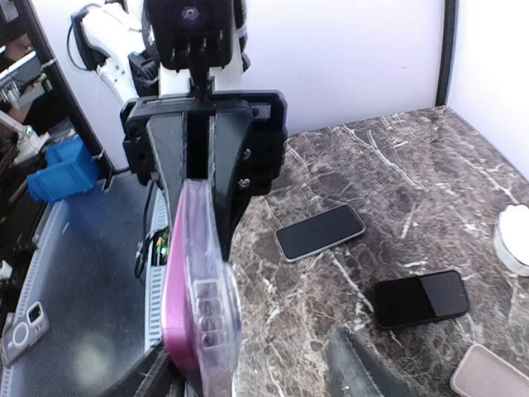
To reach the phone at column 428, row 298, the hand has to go right.
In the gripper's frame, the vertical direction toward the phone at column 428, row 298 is down.
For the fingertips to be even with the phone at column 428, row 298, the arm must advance 19 centimetres.
